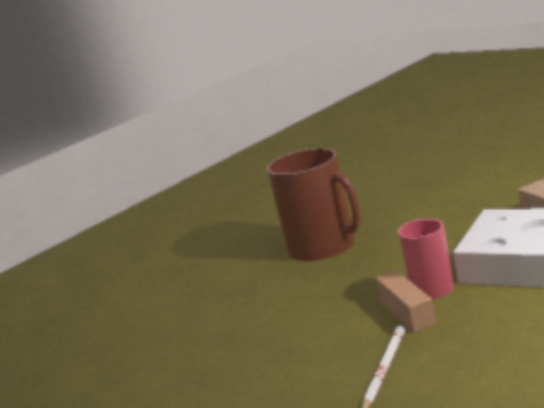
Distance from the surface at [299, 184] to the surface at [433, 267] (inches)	8
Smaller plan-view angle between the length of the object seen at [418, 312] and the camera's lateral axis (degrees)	73
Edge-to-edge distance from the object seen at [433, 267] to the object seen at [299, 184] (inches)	5
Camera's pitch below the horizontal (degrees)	20
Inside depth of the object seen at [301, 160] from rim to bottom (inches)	4
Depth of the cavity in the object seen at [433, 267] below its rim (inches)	3
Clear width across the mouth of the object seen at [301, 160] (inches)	3
